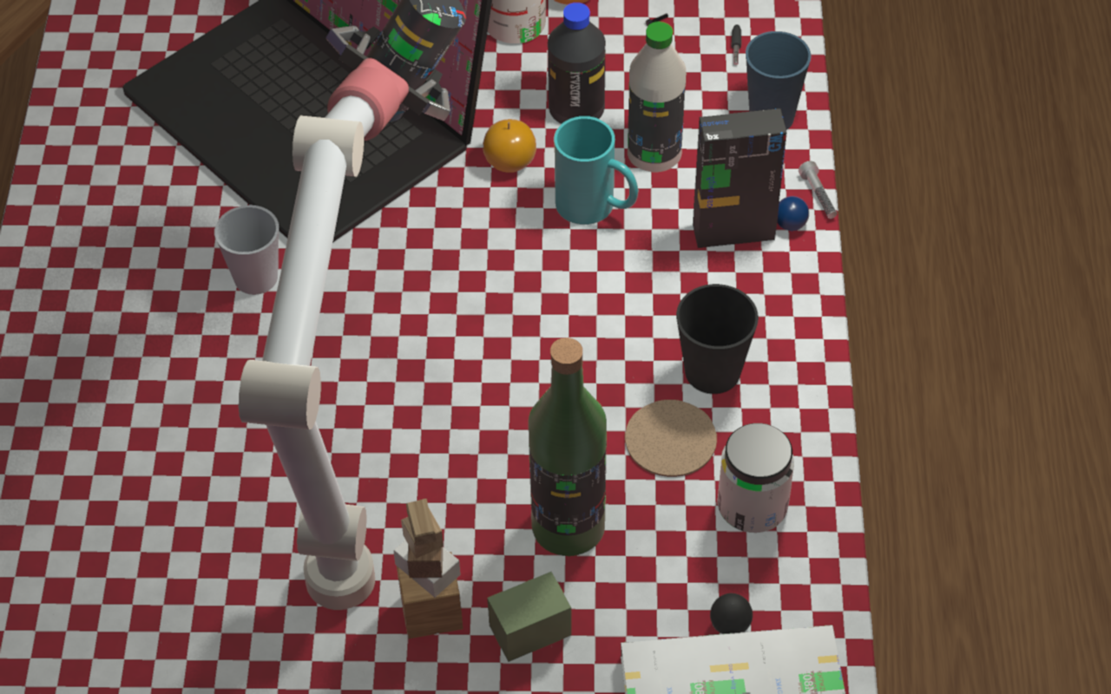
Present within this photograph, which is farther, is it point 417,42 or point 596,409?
point 417,42

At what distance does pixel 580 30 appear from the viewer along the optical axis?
2473mm

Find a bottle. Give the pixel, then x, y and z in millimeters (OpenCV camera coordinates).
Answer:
[656, 102], at (114, -275, 2435)

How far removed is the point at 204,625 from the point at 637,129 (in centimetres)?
75.8

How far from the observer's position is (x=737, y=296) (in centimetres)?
230.0

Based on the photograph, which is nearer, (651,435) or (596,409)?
(596,409)

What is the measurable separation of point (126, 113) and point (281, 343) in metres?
0.852

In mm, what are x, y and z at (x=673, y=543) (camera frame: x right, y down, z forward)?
(121, 202, 2225)

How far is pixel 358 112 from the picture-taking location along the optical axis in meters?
2.108

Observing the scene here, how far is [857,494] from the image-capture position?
2.259 metres

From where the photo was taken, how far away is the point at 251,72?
102.91 inches

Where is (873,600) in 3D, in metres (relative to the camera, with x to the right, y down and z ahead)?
(0.423, 0.338, 2.883)

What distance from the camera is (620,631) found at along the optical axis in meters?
2.163

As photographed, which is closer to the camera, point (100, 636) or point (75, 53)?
point (100, 636)

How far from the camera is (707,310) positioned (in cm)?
232.5

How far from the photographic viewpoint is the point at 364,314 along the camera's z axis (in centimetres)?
240.7

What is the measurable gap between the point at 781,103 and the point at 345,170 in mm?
664

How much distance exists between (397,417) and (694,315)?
0.336 meters

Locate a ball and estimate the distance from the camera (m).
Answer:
[792, 213], 2.443 m
